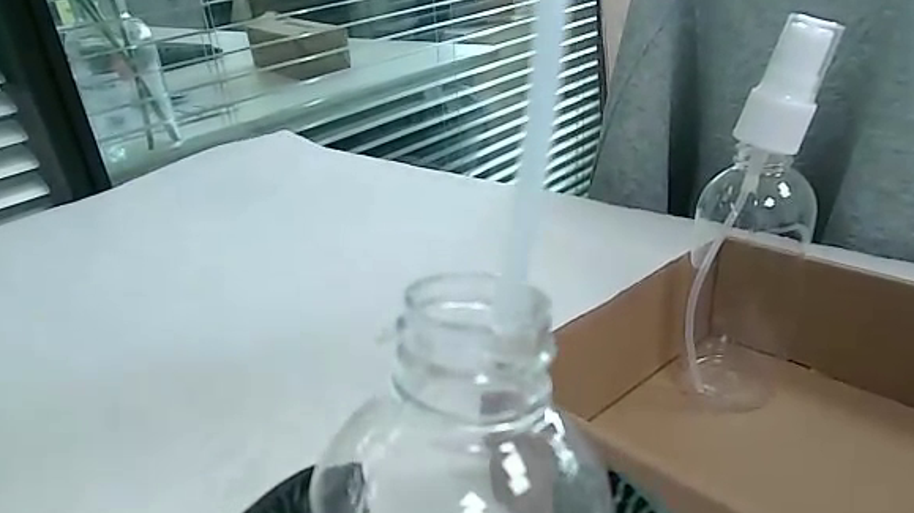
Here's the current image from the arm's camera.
**What's the distance to the cardboard box near (818, 494) from the camera position?
[A] 52 centimeters
[B] 28 centimeters**
B

**Tell me how wide the white sprayer cap is. No need to be exact.**
2 centimeters

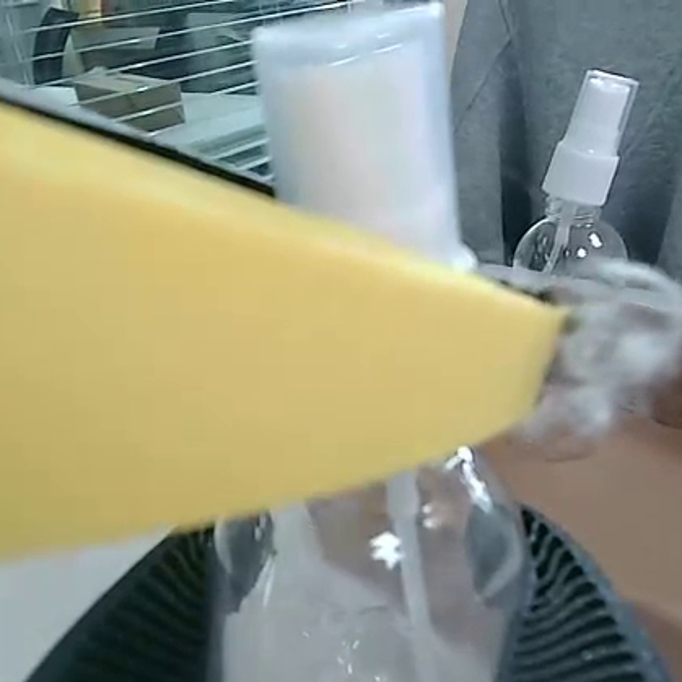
**What's the distance to the white sprayer cap near (585, 158) from the camera position?
[A] 55 centimeters
[B] 26 centimeters
[C] 38 centimeters
[D] 18 centimeters**
B

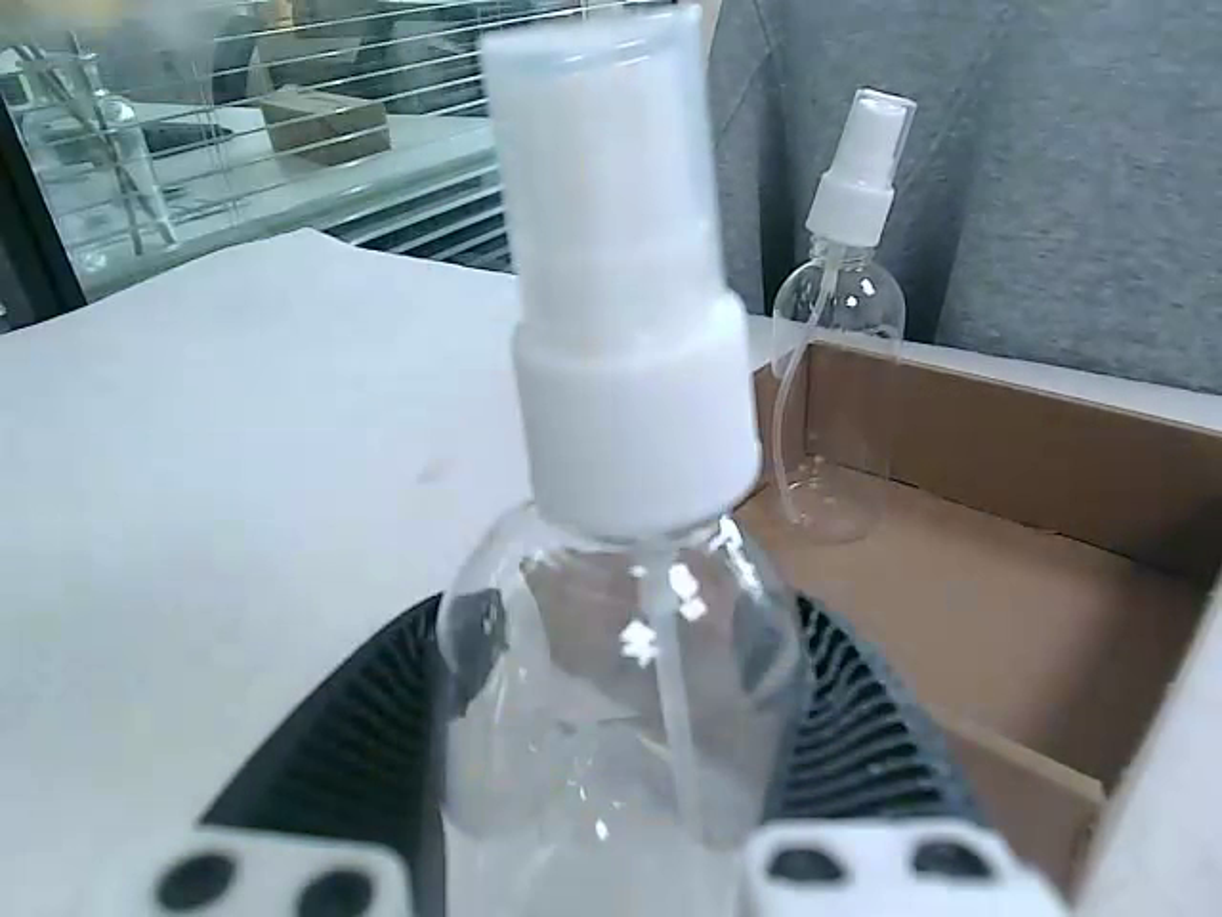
**What's the distance to the white sprayer cap near (854, 195) from the camera position?
[A] 16 centimeters
[B] 26 centimeters
[C] 10 centimeters
[D] 6 centimeters**
B

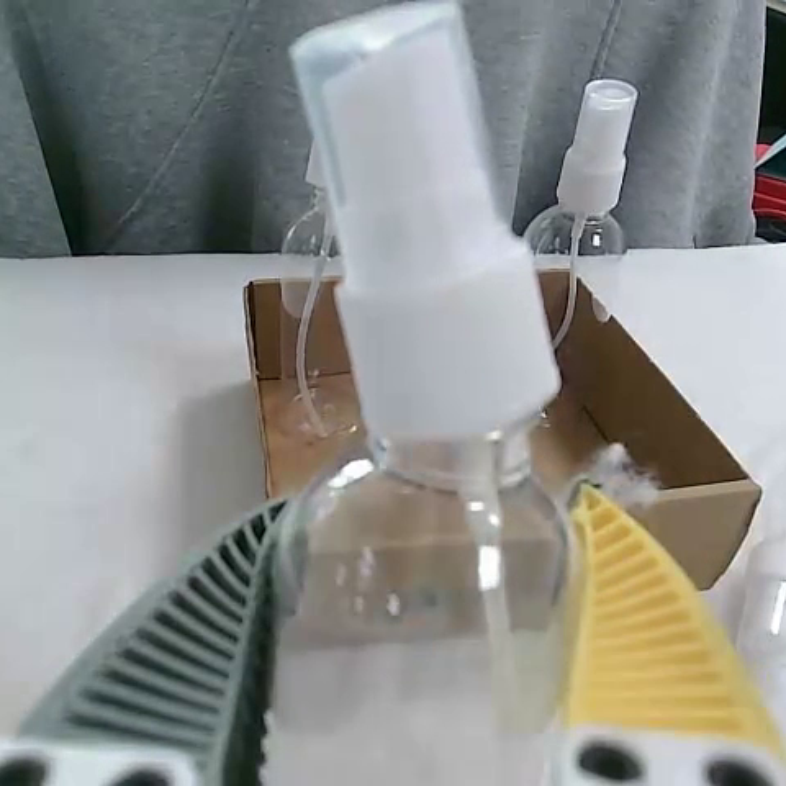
**What's the distance to the white sprayer cap near (595, 159) from the camera position?
[A] 53 centimeters
[B] 27 centimeters**
B

